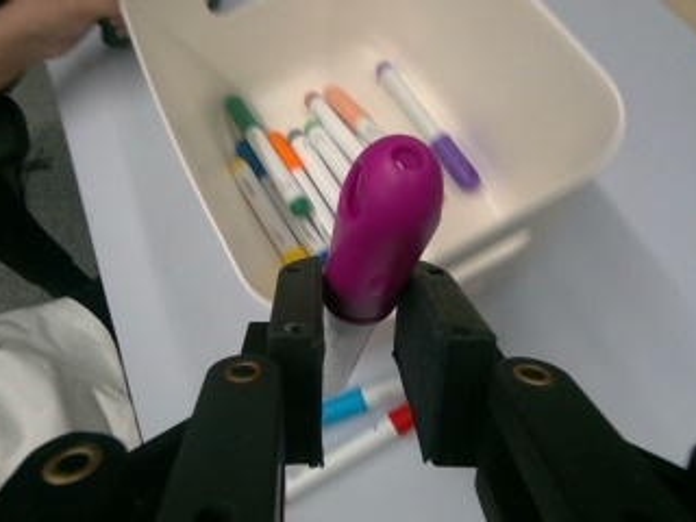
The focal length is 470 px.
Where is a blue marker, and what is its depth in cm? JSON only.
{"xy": [353, 403], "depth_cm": 30.4}
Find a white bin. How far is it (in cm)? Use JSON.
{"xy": [570, 153], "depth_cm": 26.2}
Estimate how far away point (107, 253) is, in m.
0.397
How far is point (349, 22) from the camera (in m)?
0.382
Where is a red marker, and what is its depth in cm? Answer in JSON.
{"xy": [364, 442], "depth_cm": 29.5}
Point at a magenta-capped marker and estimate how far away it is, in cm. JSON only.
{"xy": [381, 231], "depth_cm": 7.9}
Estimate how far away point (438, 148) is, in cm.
34.8
